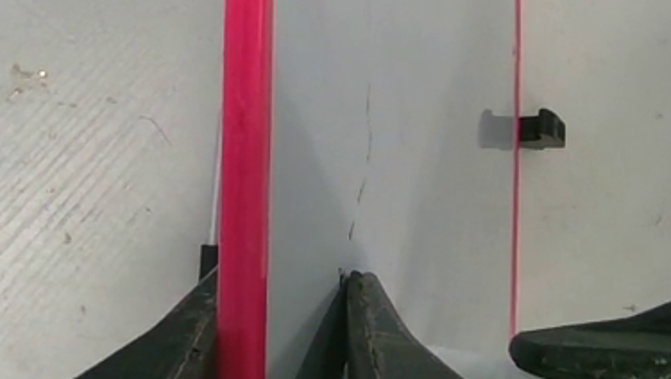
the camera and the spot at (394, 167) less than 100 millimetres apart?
nope

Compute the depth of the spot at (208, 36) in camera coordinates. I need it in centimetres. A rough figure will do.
37 centimetres

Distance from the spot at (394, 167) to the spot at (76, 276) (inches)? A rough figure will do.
9 inches

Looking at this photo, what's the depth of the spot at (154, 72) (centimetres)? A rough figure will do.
36 centimetres

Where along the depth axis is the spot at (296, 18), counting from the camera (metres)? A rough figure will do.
0.12 metres

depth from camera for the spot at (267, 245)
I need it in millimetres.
111 millimetres

